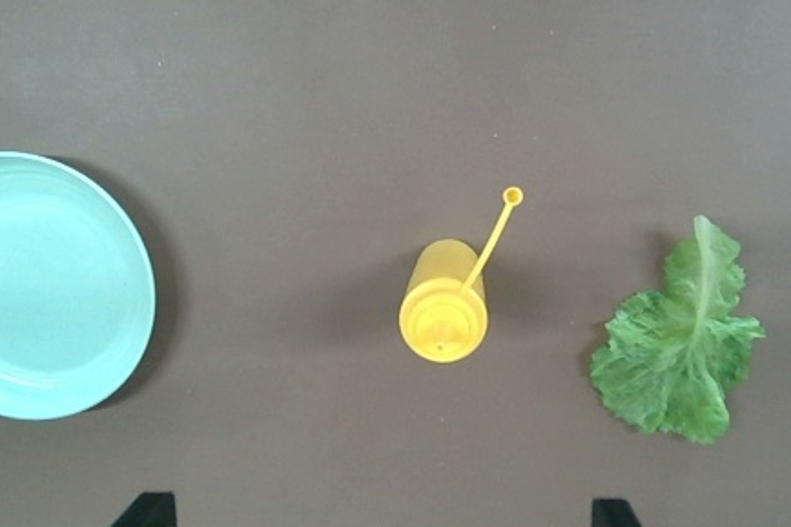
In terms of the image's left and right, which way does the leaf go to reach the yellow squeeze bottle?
left
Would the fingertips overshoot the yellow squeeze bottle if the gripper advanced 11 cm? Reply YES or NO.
NO
